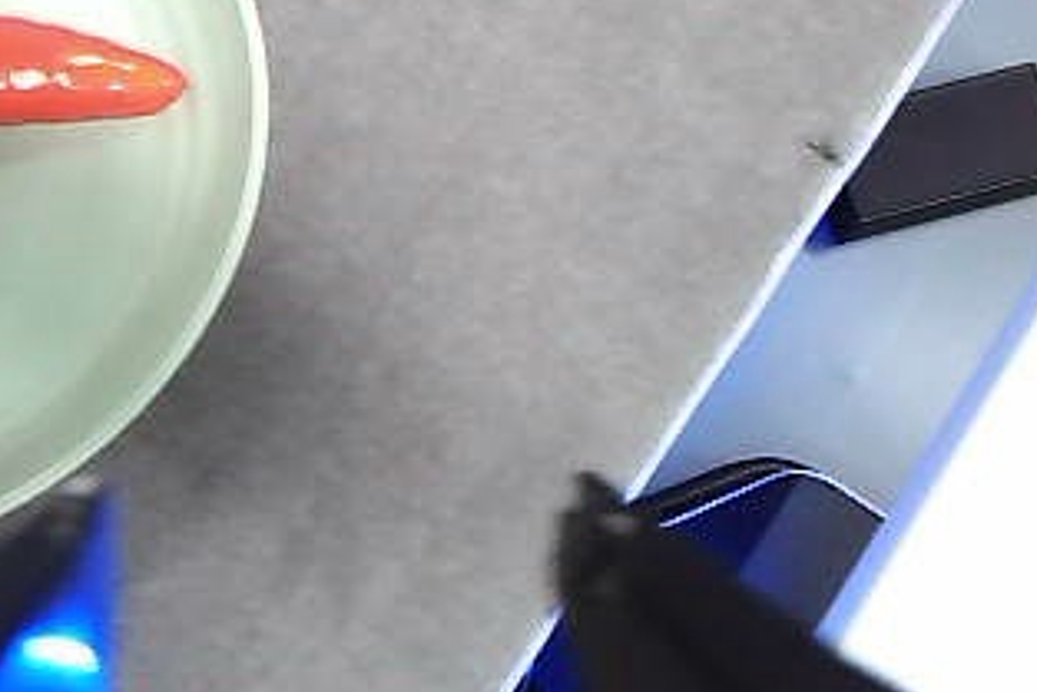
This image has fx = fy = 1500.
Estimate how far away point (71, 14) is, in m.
0.359
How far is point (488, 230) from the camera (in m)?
0.349
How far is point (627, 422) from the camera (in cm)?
33.5
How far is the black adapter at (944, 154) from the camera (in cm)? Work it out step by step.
Physical span ≈ 9.3 cm
Opposite edges: (928, 91), (959, 213)
Apparent span = √((959 − 928)² + (213 − 91)²) = 126 px
Distance from the camera = focal length × physical span ÷ apparent span = 1500 × 9.3 ÷ 126 = 110.7 cm
